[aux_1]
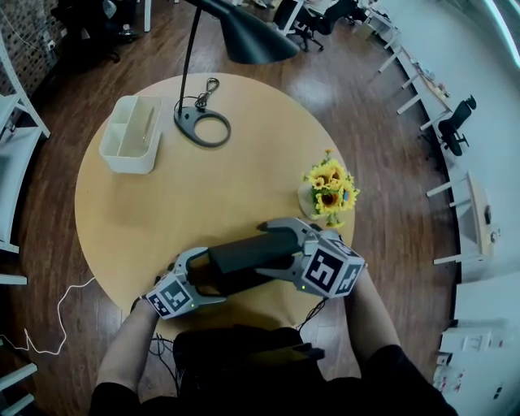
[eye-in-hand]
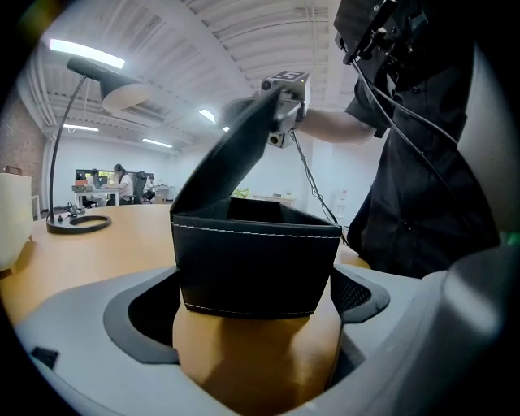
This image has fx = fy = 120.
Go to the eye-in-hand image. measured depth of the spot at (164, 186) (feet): 15
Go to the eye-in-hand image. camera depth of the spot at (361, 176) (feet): 9
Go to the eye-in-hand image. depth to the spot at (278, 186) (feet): 11
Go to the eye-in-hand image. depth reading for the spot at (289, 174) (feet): 11
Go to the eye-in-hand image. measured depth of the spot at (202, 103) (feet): 8
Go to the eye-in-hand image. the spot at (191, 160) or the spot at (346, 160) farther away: spot at (191, 160)
